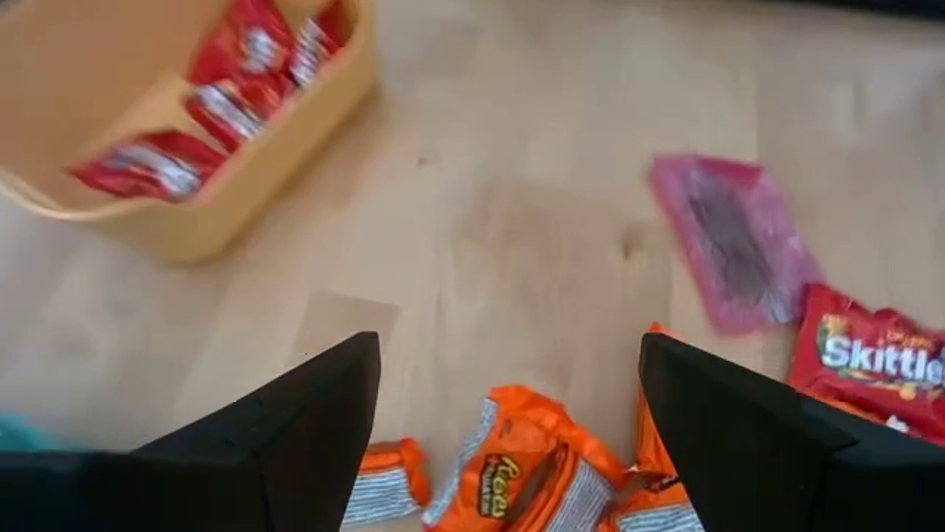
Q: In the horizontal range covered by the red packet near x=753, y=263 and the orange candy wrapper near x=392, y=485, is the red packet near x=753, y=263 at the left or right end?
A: Right.
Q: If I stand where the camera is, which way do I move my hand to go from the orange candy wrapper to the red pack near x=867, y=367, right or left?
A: Right.
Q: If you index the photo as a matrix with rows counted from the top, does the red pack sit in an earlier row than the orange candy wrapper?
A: Yes.
